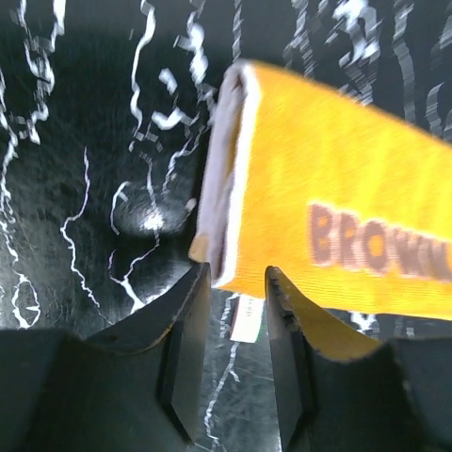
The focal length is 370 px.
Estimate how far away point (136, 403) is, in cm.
5.7
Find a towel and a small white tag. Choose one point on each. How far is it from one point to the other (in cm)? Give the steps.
Towel: at (363, 198), depth ≈ 22.8 cm
Small white tag: at (243, 319), depth ≈ 22.9 cm
Gap across the image ≈ 10.7 cm
Depth gap = 22.9 - 22.8 = 0.1 cm
Distance = √(gap across the image² + depth gap²) = √(10.7² + 0.1²) = 10.7 cm
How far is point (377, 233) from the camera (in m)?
0.24
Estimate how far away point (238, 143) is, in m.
0.18
